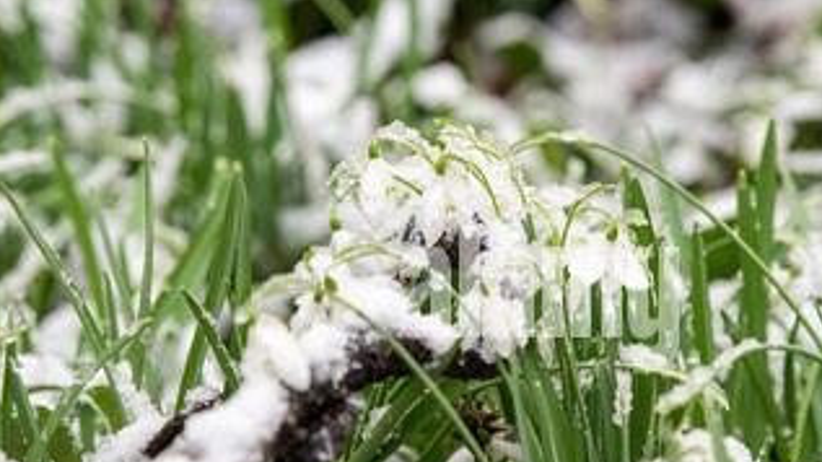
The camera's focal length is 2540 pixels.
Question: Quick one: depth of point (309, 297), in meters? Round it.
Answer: Somewhere near 0.66 meters.

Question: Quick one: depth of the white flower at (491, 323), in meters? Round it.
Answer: Somewhere near 0.67 meters.

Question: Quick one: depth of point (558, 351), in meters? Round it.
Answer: Somewhere near 0.70 meters.

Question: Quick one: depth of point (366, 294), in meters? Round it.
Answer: Somewhere near 0.67 meters.

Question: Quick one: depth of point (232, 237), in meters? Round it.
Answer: Somewhere near 0.76 meters.

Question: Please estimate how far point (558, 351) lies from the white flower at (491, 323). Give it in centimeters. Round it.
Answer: It's about 3 centimeters.

